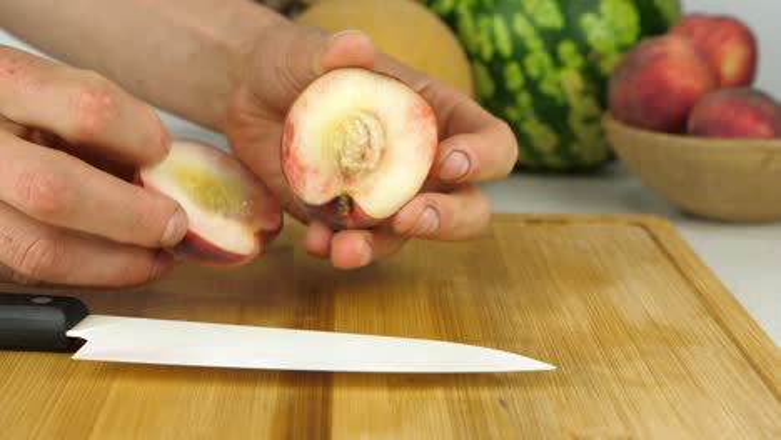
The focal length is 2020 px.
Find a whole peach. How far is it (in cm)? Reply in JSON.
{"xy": [660, 84], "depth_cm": 111.4}
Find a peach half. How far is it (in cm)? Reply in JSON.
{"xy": [357, 147], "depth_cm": 90.9}
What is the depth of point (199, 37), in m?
1.052
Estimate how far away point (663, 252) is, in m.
1.019
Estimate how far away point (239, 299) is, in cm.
94.0
